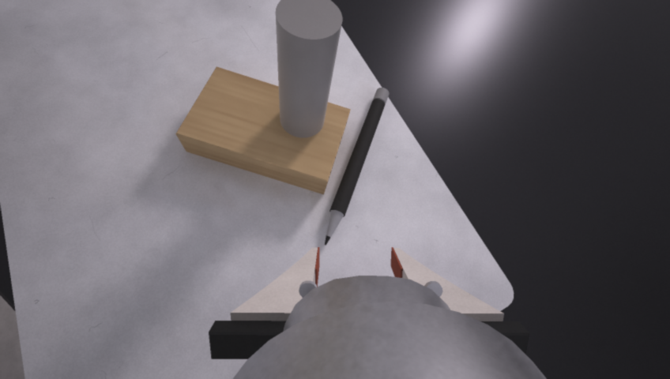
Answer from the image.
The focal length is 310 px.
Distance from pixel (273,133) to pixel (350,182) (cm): 5.3 cm
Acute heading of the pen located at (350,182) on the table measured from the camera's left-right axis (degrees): 70 degrees
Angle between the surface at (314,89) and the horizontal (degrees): 90 degrees
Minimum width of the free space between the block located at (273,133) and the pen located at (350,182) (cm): 0.7 cm
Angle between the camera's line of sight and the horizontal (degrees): 66 degrees
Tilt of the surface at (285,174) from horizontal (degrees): 90 degrees
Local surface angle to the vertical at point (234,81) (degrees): 90 degrees
